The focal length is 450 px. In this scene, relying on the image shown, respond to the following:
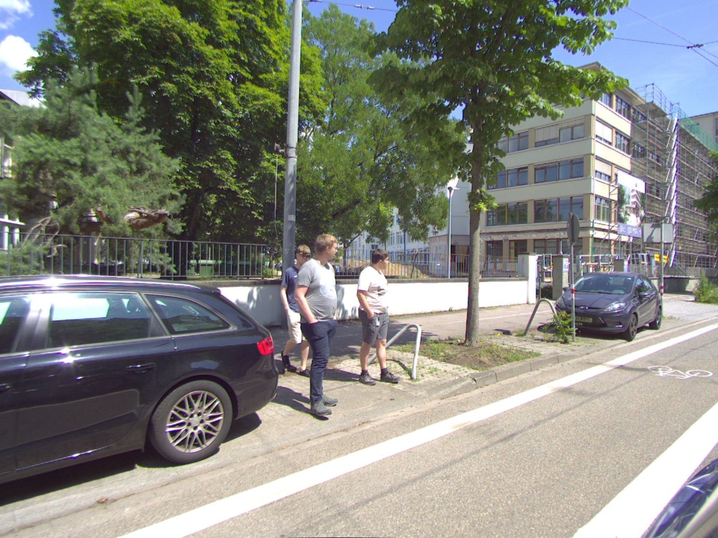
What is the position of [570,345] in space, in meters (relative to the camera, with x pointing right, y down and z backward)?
(4.11, 1.44, -8.87)

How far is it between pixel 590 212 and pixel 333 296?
1841 inches

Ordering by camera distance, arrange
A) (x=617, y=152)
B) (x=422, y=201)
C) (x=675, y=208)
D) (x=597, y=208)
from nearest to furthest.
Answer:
(x=422, y=201) → (x=597, y=208) → (x=617, y=152) → (x=675, y=208)

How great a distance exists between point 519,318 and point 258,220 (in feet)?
36.4

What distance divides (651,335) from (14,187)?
49.7 ft

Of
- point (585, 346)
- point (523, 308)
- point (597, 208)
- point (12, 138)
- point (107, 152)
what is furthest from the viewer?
point (597, 208)

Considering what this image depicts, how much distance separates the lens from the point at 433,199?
2158 centimetres

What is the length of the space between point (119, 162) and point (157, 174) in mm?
1793

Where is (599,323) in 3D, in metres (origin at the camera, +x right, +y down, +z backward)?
(5.34, 1.16, -10.18)

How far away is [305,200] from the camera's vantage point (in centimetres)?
2026

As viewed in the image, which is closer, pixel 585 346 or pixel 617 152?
pixel 585 346

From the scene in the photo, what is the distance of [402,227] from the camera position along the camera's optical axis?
2711 centimetres

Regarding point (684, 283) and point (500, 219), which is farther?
point (500, 219)

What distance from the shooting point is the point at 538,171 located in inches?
1975

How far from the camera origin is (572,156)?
46.4 metres

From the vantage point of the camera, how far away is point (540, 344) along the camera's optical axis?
8.77 m

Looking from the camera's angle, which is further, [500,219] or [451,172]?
[500,219]

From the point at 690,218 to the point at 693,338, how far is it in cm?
7422

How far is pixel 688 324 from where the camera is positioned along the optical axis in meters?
13.0

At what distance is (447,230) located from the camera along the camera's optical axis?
6589cm

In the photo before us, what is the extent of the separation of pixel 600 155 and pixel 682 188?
24.7m

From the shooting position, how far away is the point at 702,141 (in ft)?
225

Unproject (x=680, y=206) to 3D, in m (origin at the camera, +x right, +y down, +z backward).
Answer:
(39.92, -7.53, -57.05)
